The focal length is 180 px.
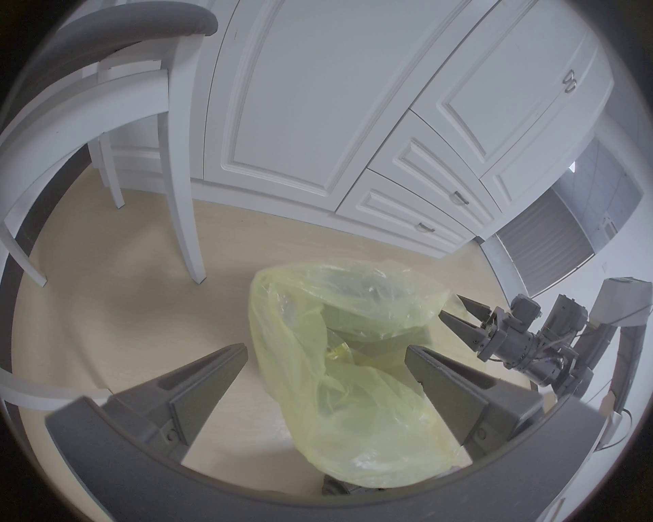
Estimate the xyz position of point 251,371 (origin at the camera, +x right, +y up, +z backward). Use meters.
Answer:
(-0.153, -0.222, -0.305)

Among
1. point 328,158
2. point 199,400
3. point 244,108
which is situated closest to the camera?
point 199,400

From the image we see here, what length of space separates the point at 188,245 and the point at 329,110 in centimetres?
37.4

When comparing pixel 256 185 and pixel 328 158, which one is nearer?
pixel 328 158

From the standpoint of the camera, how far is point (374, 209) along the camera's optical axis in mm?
571

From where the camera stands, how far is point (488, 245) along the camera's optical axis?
6.549 feet

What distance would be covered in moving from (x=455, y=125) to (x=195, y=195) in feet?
2.453

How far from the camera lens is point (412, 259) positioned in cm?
80.9

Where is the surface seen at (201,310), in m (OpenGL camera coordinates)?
(-0.266, -0.103, -0.320)

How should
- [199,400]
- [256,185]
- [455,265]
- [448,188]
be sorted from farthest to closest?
[455,265] → [448,188] → [256,185] → [199,400]

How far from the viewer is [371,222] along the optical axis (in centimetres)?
62.3

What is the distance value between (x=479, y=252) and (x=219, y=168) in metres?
2.538

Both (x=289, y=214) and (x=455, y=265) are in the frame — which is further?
(x=455, y=265)

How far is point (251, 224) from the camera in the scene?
497 millimetres

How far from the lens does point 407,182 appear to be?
0.475m

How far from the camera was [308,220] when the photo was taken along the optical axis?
1.961 feet

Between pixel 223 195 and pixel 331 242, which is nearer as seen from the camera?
pixel 223 195

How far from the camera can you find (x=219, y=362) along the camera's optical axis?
0.066m

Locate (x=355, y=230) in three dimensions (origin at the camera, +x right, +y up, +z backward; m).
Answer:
(0.111, 0.121, -0.671)

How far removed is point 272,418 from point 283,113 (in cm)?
62.1

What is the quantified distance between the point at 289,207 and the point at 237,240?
190 mm

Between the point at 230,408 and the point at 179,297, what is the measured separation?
0.251 meters

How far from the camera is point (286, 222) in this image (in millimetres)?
566
